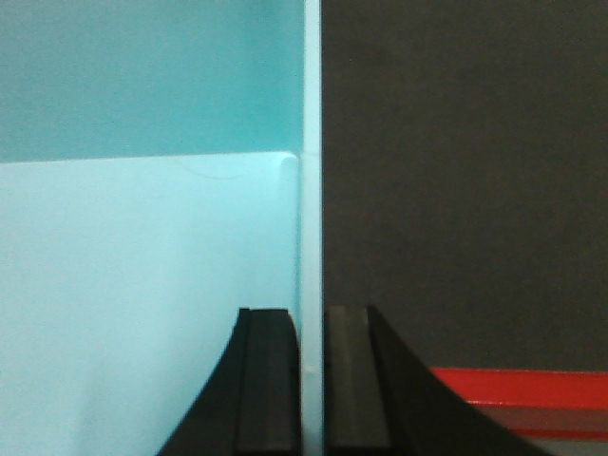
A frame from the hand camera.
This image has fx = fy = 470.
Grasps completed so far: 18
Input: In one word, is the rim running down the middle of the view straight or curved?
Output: Straight
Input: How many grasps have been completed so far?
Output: 18 grasps
Input: distance from camera to the point at pixel (457, 191)? In mm, please. A rough figure will do.
Output: 504 mm or so.
Input: how far is it the point at pixel (457, 191) to the bin at pixel (142, 267)
In mm, please. A rough figure will do.
Output: Just about 378 mm.
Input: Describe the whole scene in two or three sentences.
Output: A light blue container with a smooth, empty-looking interior fills the left side, and its thin rim runs down the middle of the view. To the right is a plain dark surface with a red strip near the bottom. Two dark gripper fingers reach in from the bottom edge, one on each side of the rim.
